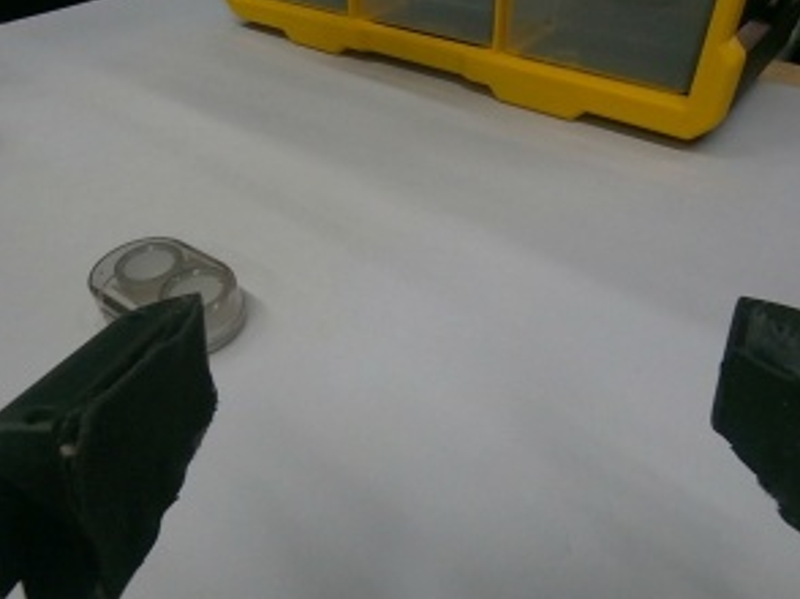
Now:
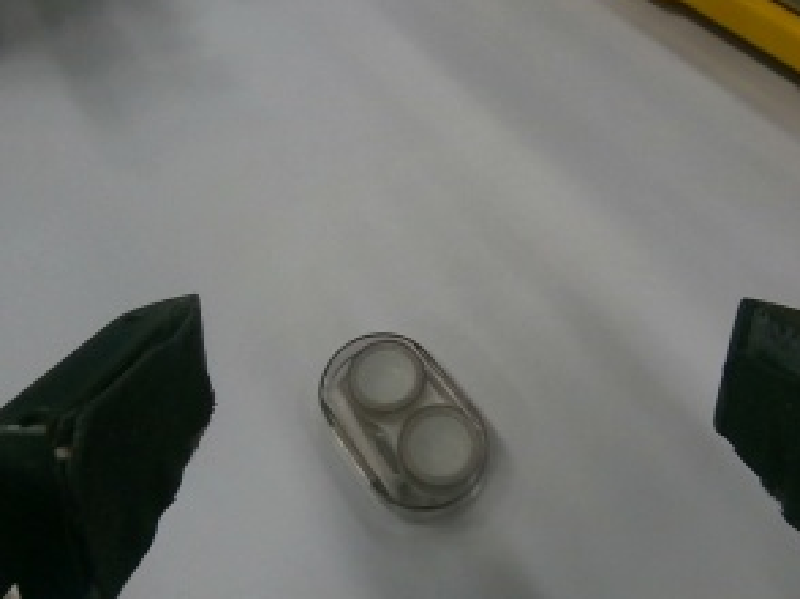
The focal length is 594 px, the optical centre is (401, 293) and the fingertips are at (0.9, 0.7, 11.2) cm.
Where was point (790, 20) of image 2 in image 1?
[434, 41]
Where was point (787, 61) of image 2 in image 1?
[443, 67]
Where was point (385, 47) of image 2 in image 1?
[144, 104]
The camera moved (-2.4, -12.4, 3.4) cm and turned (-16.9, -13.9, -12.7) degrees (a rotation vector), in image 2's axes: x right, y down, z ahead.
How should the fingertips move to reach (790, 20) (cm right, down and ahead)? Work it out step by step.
In image 1: (434, 41)
Lens distortion: small
With the camera's turn undone = (434, 41) rotated by (16.9, 13.9, 12.7) degrees = (701, -192)
Parallax in y = -192 - 20 = -212 px
Pixels from centre = -192 - 293 = -485 px
Depth = (focal length × move down - pixels from centre × move ahead) / parallax = (594 × (-12.4) - (-485) × 3.4) / (-212) = (-7365.6 - (-1649)) / (-212) = -5716.6 / (-212) = 27.0 cm
Right of the camera ≈ 17.9 cm
Down from the camera ≈ -12.6 cm
From the fingertips = (right, down, depth) - fingertips = (17.9, -12.6, 27.0) - (0.9, 0.7, 11.2) = (17.0, -13.3, 15.8) cm
Between the fingers? no
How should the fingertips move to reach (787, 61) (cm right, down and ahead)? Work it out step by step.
In image 1: (443, 67)
Lens distortion: small
With the camera's turn undone = (443, 67) rotated by (16.9, 13.9, 12.7) degrees = (701, -152)
Parallax in y = -152 - 61 = -213 px
Pixels from centre = -152 - 293 = -445 px
Depth = (focal length × move down - pixels from centre × move ahead) / parallax = (594 × (-12.4) - (-445) × 3.4) / (-213) = (-7365.6 - (-1513)) / (-213) = -5852.6 / (-213) = 27.5 cm
Right of the camera ≈ 18.1 cm
Down from the camera ≈ -10.9 cm
From the fingertips = (right, down, depth) - fingertips = (18.1, -10.9, 27.5) - (0.9, 0.7, 11.2) = (17.2, -11.6, 16.3) cm
Between the fingers? no
